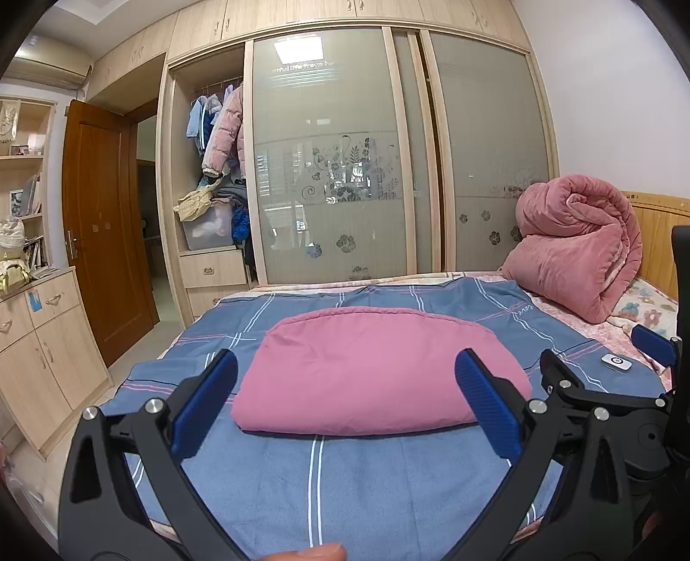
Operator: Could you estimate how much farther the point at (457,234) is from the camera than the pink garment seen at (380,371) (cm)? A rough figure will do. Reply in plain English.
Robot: 85 cm, approximately.
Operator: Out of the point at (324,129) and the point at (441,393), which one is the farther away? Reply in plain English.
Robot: Looks like the point at (324,129).
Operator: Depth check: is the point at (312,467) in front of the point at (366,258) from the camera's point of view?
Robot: Yep
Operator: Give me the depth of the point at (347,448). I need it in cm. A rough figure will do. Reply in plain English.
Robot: About 38 cm.
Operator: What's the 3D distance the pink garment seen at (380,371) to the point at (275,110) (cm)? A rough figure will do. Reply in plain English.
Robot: Looks like 129 cm.
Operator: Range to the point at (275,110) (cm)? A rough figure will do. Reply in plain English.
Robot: Estimated at 114 cm.
